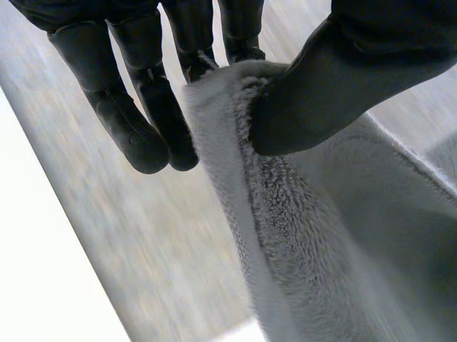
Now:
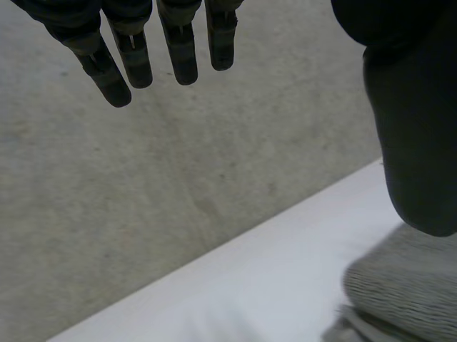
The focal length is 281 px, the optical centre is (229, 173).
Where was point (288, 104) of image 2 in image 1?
out of view
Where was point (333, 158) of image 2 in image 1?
out of view
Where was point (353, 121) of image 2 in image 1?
out of view
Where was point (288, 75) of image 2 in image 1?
out of view
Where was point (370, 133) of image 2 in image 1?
out of view
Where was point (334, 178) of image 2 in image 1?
out of view
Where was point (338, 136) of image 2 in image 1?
out of view
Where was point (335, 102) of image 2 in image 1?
out of view
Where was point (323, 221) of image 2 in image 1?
out of view
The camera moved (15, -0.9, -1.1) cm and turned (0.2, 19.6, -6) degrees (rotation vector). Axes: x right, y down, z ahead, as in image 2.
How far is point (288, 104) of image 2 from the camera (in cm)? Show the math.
Match in image 1: out of view, so can't triangulate
Estimated depth ≈ 75.7 cm
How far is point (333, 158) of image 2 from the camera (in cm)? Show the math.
Match in image 1: out of view, so can't triangulate
Estimated depth ≈ 79.8 cm
